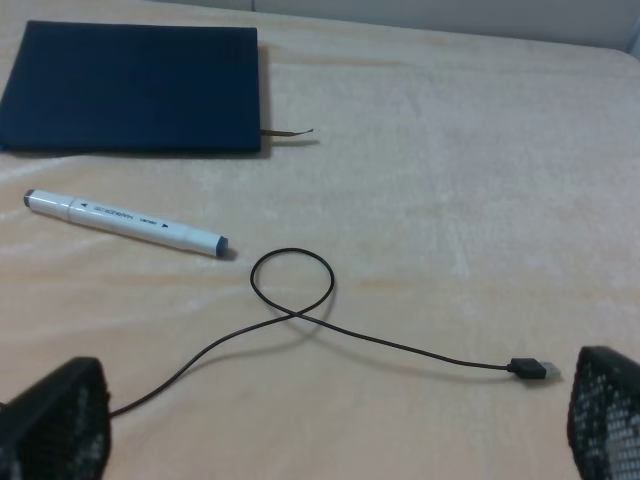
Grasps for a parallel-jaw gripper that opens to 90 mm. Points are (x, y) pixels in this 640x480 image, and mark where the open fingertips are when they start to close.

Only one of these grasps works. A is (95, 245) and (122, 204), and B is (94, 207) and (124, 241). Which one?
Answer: A

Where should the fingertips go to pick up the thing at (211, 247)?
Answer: [[112, 246], [135, 210]]

